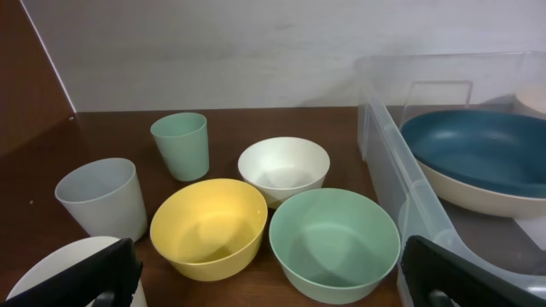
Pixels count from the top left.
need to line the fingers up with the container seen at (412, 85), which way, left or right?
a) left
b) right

b)

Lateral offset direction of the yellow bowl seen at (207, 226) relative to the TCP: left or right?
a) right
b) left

b)

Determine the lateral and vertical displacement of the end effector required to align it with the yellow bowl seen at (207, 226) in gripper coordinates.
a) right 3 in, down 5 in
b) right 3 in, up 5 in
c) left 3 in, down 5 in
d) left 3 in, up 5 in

c)

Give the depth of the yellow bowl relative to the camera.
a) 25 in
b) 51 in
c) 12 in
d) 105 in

c)

